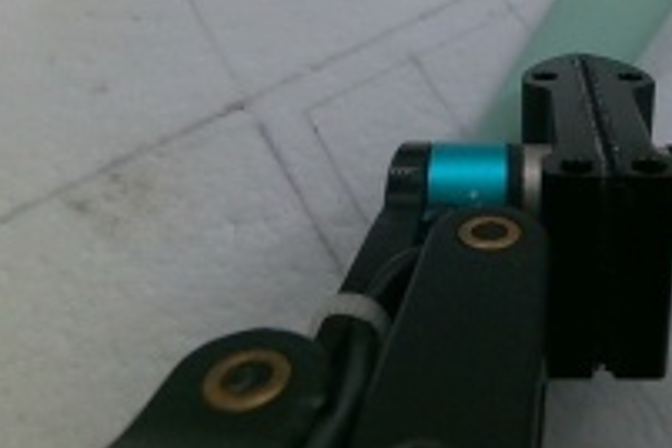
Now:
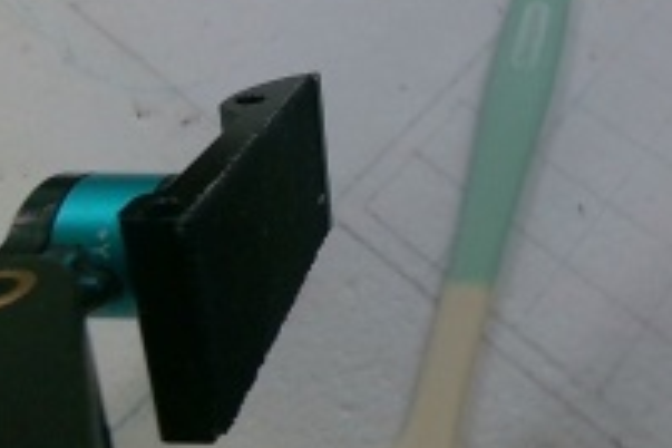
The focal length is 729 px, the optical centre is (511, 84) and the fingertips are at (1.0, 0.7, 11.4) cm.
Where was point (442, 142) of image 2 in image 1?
[460, 55]
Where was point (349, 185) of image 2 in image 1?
[297, 73]
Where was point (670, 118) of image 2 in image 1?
out of view
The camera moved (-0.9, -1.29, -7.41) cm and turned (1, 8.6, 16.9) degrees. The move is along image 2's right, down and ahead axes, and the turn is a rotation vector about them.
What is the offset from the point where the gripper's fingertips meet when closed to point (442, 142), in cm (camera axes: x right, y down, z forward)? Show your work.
Same point in image 1: (460, 55)
Lens distortion: small
Corrected for the turn = (460, 55) rotated by (-1, -8.6, -16.9) degrees = (345, 100)
Parallax in x = 345 - 442 = -97 px
Pixels from centre = 345 - 511 = -166 px
Depth = (focal length · move right - pixels from centre · move ahead) / parallax = (729 · (-0.9) - (-166) · (-7.41)) / (-97) = (-656.1 - 1230.06) / (-97) = -1886.16 / (-97) = 19.4 cm
Right of the camera = (x - centre x) · depth / focal length = (442 - 511) · 19.4 / 729 = -1.8 cm
Down from the camera = (y - centre y) · depth / focal length = (142 - 84) · 19.4 / 729 = 1.5 cm
Offset = (right, down, depth) - fingertips = (-1.8, 1.5, 19.4) - (1.0, 0.7, 11.4) = (-2.8, 0.8, 8.0) cm
Would the fingertips close on that exact spot? no
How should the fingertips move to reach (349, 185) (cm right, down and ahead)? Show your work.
Same point in image 1: (297, 73)
Lens distortion: small
Corrected for the turn = (297, 73) rotated by (-1, -8.6, -16.9) degrees = (182, 168)
Parallax in x = 182 - 349 = -167 px
Pixels from centre = 182 - 511 = -329 px
Depth = (focal length · move right - pixels from centre · move ahead) / parallax = (729 · (-0.9) - (-329) · (-7.41)) / (-167) = (-656.1 - 2437.89) / (-167) = -3093.99 / (-167) = 18.5 cm
Right of the camera = (x - centre x) · depth / focal length = (349 - 511) · 18.5 / 729 = -4.1 cm
Down from the camera = (y - centre y) · depth / focal length = (185 - 84) · 18.5 / 729 = 2.6 cm
Offset = (right, down, depth) - fingertips = (-4.1, 2.6, 18.5) - (1.0, 0.7, 11.4) = (-5.1, 1.9, 7.1) cm
Would the fingertips close on that exact spot? no
